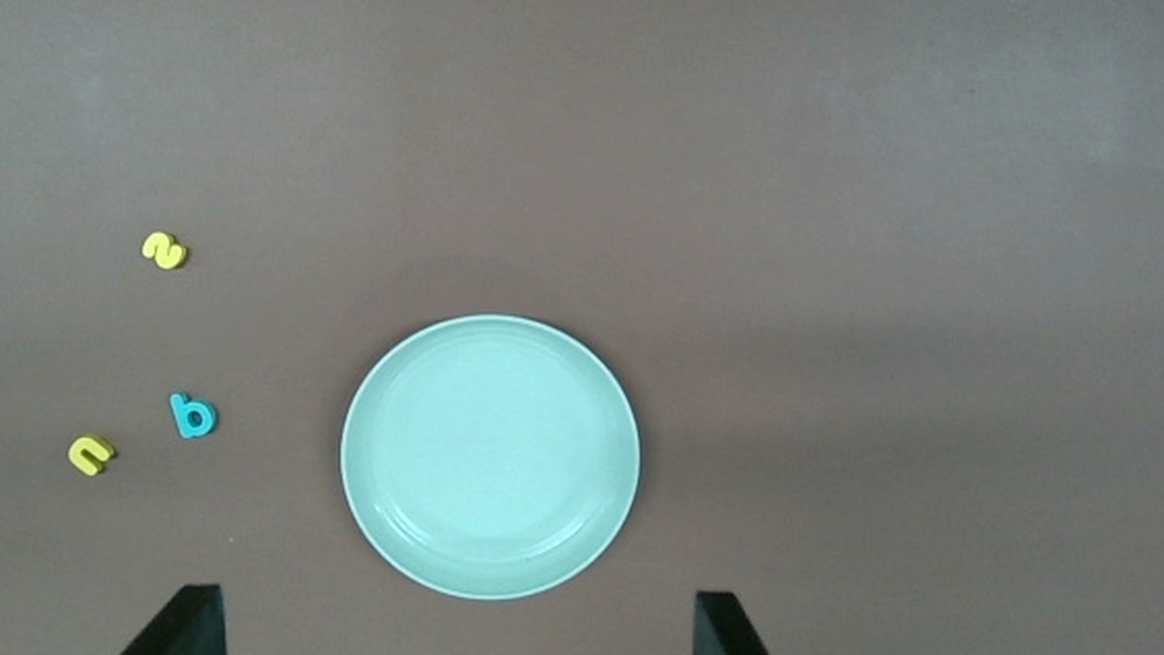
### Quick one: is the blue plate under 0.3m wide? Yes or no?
yes

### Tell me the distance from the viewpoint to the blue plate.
Around 0.551m.

